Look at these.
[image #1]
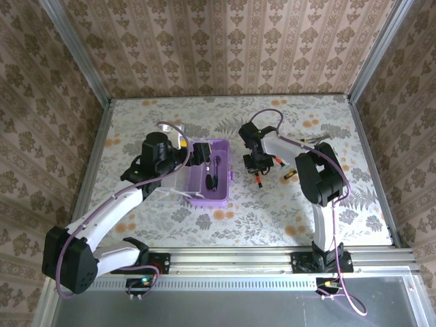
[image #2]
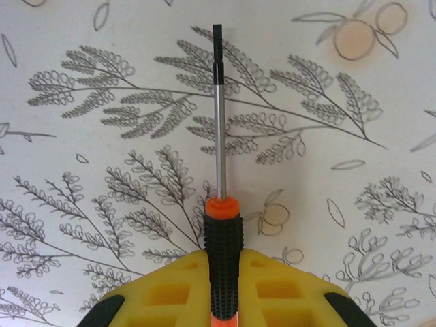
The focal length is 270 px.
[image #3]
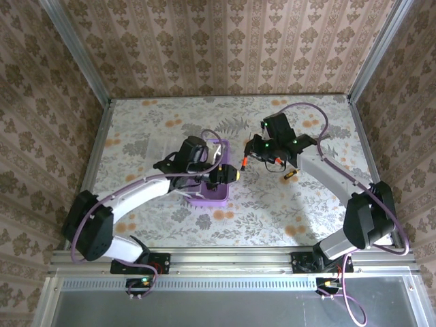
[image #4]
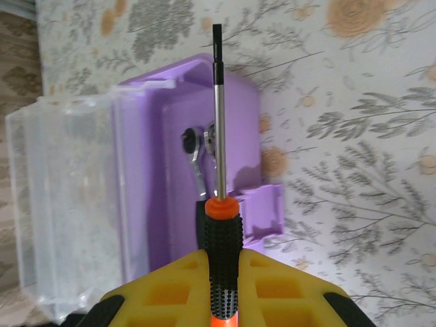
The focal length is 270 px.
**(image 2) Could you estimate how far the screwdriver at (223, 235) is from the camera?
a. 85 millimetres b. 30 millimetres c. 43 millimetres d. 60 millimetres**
a. 85 millimetres

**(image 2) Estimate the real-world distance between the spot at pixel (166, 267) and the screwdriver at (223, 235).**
19 millimetres

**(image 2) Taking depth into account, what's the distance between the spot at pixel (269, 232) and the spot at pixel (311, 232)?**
16 millimetres

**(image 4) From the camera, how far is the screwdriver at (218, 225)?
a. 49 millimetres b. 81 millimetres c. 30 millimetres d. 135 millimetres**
b. 81 millimetres

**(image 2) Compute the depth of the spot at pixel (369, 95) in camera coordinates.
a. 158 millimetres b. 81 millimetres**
b. 81 millimetres

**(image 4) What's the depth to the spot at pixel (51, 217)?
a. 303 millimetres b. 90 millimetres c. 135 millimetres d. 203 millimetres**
a. 303 millimetres

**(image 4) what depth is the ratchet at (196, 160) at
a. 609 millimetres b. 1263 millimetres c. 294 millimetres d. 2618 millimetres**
c. 294 millimetres

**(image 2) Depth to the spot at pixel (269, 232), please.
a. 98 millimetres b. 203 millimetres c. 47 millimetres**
a. 98 millimetres

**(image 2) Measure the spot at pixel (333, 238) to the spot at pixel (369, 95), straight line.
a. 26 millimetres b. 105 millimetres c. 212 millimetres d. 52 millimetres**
d. 52 millimetres

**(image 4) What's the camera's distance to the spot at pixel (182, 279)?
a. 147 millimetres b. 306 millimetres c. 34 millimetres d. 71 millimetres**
d. 71 millimetres

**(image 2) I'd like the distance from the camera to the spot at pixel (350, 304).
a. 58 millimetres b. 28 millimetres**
a. 58 millimetres

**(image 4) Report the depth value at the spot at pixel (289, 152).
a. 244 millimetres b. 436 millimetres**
a. 244 millimetres

